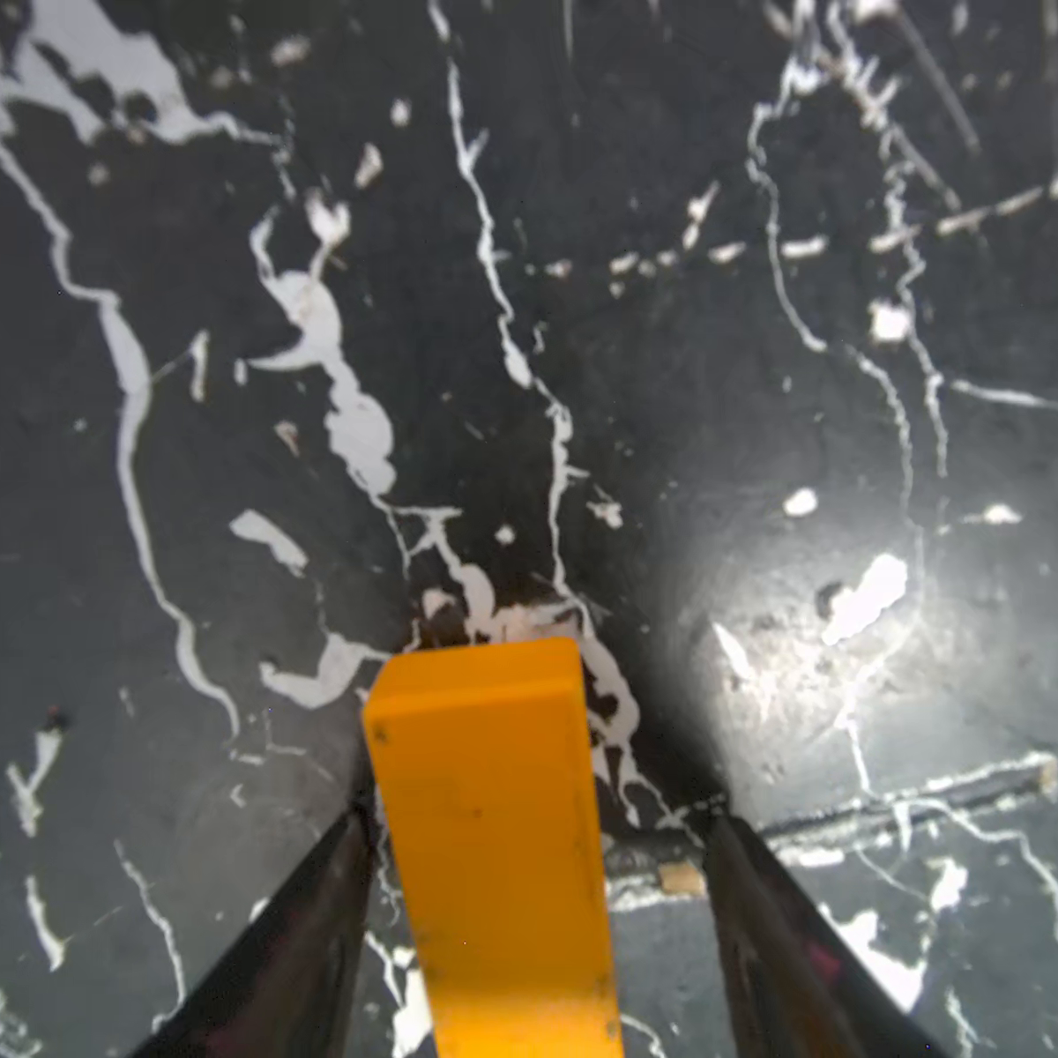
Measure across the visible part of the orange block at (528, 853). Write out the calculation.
True size ~ 2.7 cm
Endpoints: (399, 867), (600, 846)
Size in pixels = sqrt((600 - 399)**2 + (867 - 846)**2) = 202 px
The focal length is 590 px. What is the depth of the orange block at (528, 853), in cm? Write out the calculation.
Distance = focal length * true size / size in pixels = 590 * 2.7 / 202 = 7.9 cm
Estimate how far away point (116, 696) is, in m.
0.09
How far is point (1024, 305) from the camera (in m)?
0.07
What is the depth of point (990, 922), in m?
0.10
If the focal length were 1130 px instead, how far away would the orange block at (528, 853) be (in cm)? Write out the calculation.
Distance = focal length * true size / size in pixels = 1130 * 2.7 / 202 = 15.1 cm
